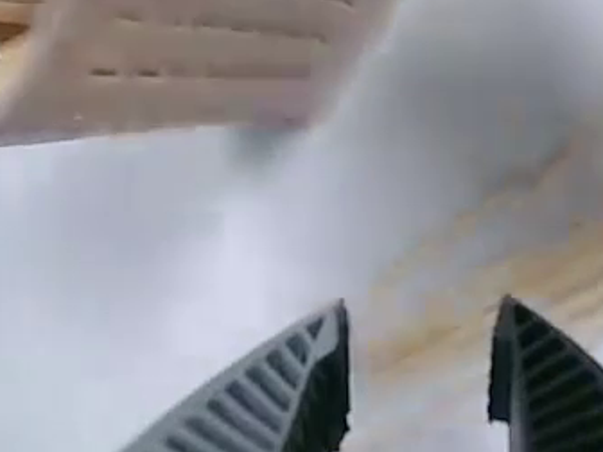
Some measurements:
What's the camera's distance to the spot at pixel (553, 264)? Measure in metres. 0.295 meters
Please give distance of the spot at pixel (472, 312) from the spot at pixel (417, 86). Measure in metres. 0.091 meters
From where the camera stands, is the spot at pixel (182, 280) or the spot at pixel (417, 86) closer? the spot at pixel (417, 86)
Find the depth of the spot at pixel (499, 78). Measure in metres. 0.298 meters
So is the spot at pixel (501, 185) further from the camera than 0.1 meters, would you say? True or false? true
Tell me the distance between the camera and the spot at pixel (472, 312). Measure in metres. 0.312 meters
